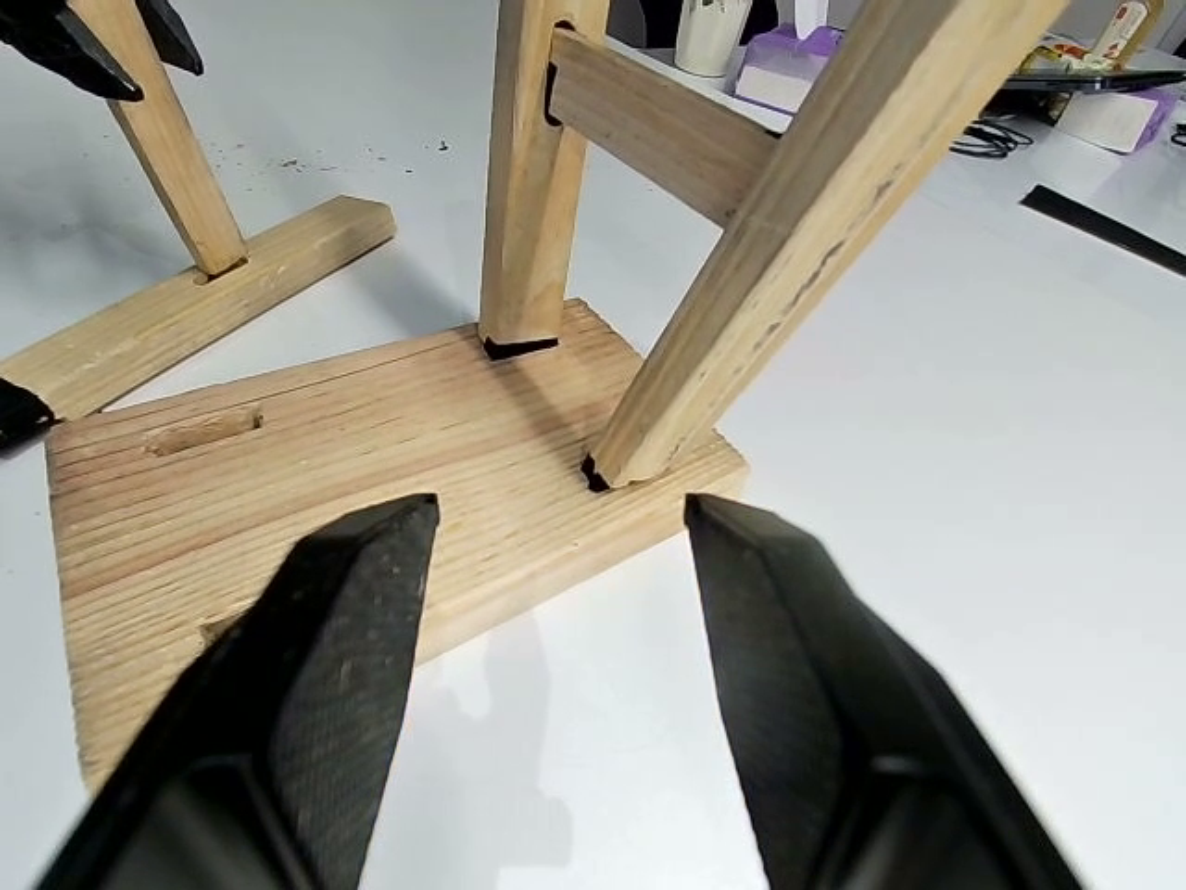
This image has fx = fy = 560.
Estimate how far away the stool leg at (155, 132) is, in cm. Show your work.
Real size ≈ 2.3 cm
Edges: (131, 144), (185, 119)
Size in the image = √((185 - 131)² + (144 - 119)²) = 60 px
Depth = focal length × real size / size in the image = 560 × 2.3 / 60 = 21.5 cm
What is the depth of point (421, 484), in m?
0.193
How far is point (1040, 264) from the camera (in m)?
0.398
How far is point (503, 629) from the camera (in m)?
0.186
